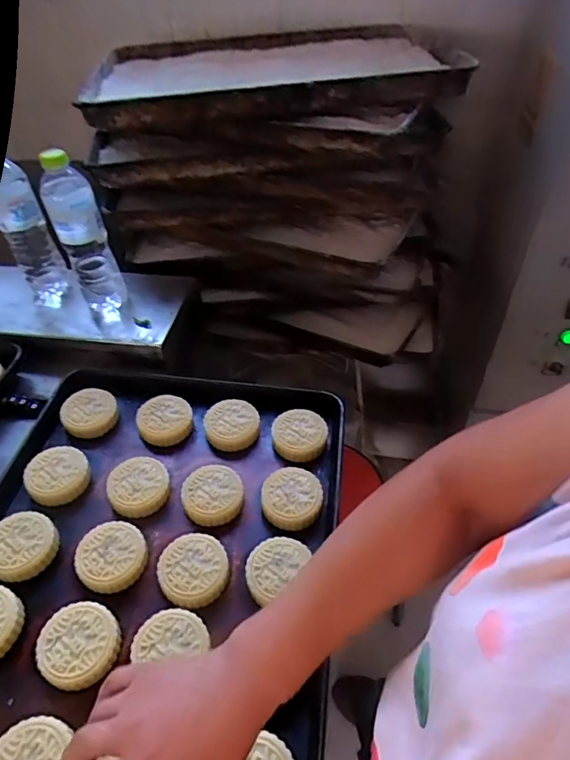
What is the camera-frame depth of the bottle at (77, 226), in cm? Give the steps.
Edges: (49, 149), (114, 323)
Actual span across the view ≈ 25.8 cm
Span in the image = √((114 - 49)² + (323 - 149)²) = 186 px
Focal length ≈ 490 px
Distance = focal length · actual span / span in the image = 490 · 25.8 / 186 = 68.0 cm
